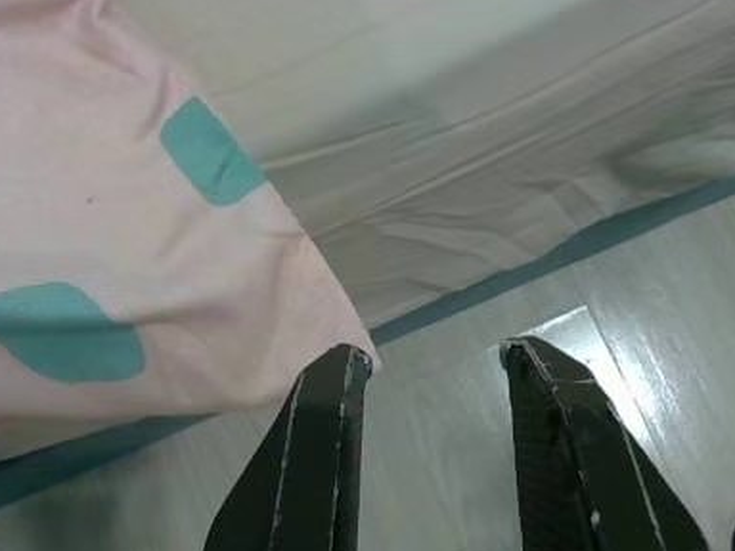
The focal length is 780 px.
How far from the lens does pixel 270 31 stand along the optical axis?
26.4 centimetres

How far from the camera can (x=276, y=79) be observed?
0.261m

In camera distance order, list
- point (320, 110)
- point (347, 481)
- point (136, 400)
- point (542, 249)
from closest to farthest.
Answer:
1. point (347, 481)
2. point (136, 400)
3. point (320, 110)
4. point (542, 249)

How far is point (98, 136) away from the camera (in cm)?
19.3

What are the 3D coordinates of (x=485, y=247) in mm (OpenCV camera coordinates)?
(66, -16, 428)

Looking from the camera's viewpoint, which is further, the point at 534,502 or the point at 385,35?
the point at 385,35

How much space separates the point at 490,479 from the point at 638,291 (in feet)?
0.687

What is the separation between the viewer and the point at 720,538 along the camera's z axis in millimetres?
625

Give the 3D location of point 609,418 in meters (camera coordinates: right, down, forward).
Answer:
(0.027, 0.016, 0.086)

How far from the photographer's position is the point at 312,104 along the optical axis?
26.3cm

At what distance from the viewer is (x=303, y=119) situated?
0.864ft

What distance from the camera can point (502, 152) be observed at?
1.019 ft

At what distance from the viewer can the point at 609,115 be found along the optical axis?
0.316 metres

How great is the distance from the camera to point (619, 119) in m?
0.325

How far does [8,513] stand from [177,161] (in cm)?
58.7

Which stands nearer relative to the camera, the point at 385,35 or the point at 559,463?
the point at 559,463

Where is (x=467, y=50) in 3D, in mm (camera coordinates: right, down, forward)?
(35, -79, 269)

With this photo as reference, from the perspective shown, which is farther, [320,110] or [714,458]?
[714,458]

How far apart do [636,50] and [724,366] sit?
1.485ft

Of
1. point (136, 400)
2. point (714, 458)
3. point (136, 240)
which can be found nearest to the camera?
point (136, 240)

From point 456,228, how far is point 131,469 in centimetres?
42.8

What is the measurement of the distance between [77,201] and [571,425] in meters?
0.142

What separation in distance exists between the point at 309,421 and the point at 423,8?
0.215 m
